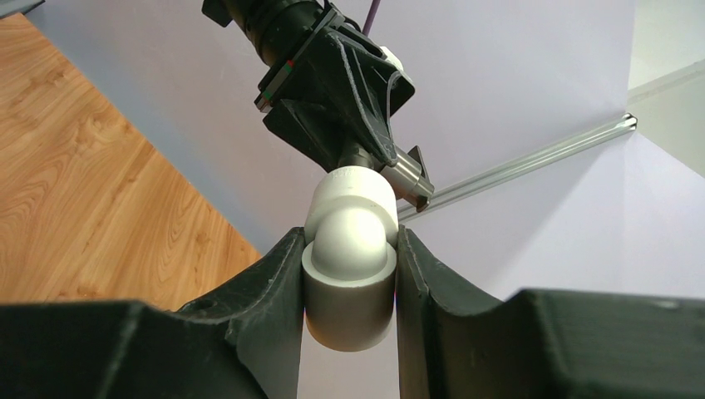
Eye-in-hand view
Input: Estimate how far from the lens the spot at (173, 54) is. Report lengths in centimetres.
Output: 64 centimeters
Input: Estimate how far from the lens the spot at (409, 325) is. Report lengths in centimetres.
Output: 9 centimeters
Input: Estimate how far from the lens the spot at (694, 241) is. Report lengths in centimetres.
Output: 62 centimeters
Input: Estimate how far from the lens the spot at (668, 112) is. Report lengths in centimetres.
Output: 108 centimeters
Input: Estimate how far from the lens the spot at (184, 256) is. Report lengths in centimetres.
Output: 64 centimeters
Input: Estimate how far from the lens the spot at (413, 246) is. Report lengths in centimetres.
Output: 12 centimeters
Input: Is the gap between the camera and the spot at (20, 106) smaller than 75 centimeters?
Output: yes
